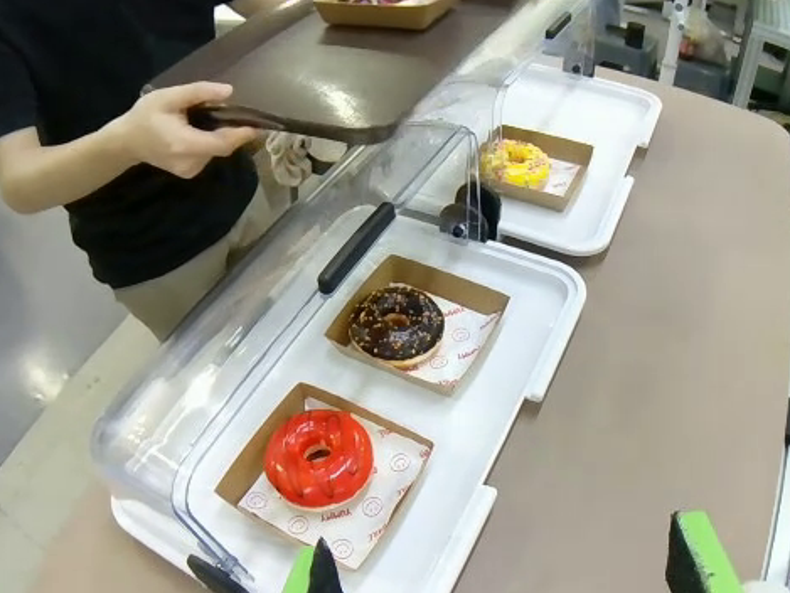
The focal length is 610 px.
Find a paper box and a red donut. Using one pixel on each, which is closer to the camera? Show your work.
Paper box: pixel (472, 307), depth ≈ 62.9 cm
Red donut: pixel (319, 455), depth ≈ 50.2 cm
Depths: 50.2 < 62.9
Closer: red donut
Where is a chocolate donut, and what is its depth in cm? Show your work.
Pixel: (398, 324)
Edge pixels: (356, 307), (439, 341)
Span in pixels = √((439 - 356)² + (341 - 307)²) = 90 px
Actual span ≈ 9.1 cm
Distance from the camera = focal length × actual span / span in pixels = 610 × 9.1 / 90 = 61.7 cm
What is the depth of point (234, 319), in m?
0.390
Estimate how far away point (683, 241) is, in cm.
71.7
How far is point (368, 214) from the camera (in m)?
0.441
